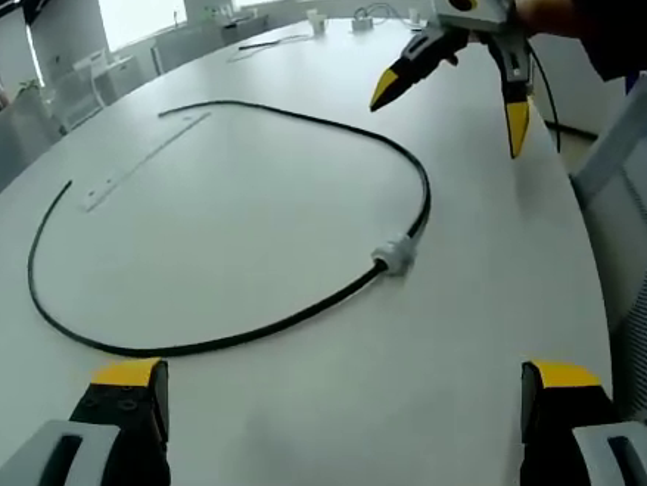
| the point at (179, 36) vs the point at (248, 97) nearer camera | The point at (248, 97) |
| the point at (266, 427) camera distance | 0.15 m |
| depth reading for the point at (261, 256) | 0.25 m |
| camera-to-point at (106, 86) distance | 2.38 m |
| the point at (277, 53) minus the point at (435, 293) depth | 0.64 m |
| range the point at (179, 36) to the point at (106, 86) | 0.96 m |
